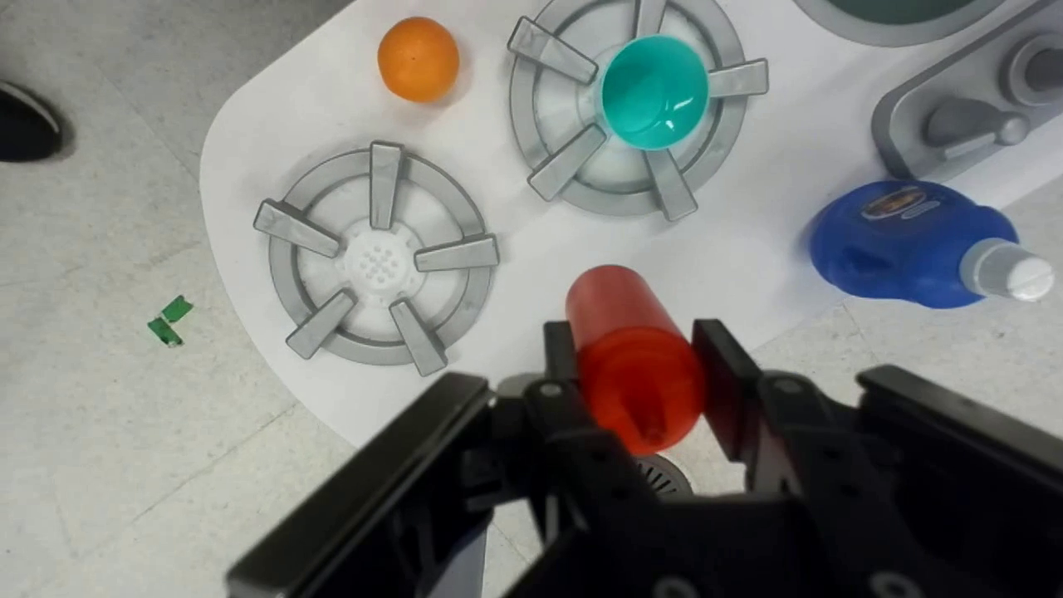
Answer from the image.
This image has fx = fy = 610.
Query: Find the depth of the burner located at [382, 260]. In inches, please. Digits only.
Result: 14.1
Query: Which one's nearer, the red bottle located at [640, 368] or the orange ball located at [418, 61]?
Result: red bottle
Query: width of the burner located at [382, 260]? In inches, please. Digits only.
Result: 5.3
